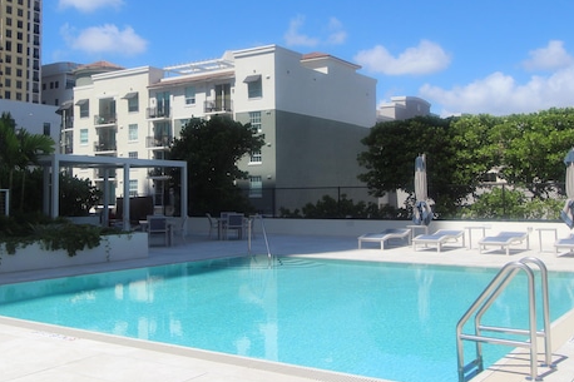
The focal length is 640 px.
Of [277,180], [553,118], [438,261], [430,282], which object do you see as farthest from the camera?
[277,180]

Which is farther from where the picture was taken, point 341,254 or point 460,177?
point 460,177

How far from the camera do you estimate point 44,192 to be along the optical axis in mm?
19454

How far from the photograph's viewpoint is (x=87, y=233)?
1475cm

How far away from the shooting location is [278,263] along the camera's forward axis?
1622 cm

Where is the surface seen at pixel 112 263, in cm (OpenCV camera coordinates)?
(-415, 173, 1510)

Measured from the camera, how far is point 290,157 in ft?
136

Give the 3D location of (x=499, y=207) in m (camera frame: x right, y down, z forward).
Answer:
(7.50, 0.56, 23.08)

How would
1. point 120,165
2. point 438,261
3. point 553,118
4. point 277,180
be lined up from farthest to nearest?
1. point 277,180
2. point 553,118
3. point 120,165
4. point 438,261

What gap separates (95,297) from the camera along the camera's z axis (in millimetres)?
11142

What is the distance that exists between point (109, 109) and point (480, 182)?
3297 centimetres

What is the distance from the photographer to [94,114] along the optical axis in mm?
50723

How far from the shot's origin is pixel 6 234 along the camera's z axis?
46.0 ft

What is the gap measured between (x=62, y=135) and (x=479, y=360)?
178 ft

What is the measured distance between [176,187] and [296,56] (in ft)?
56.6

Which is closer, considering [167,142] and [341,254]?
[341,254]

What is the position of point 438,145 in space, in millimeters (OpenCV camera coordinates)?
(6348, -1910, 27243)

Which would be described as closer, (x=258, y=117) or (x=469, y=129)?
(x=469, y=129)

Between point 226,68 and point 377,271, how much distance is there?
33667 millimetres

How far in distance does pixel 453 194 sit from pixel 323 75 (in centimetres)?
2198

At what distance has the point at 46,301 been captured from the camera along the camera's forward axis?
1060cm

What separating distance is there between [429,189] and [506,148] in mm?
3463

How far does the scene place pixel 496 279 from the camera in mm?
5821
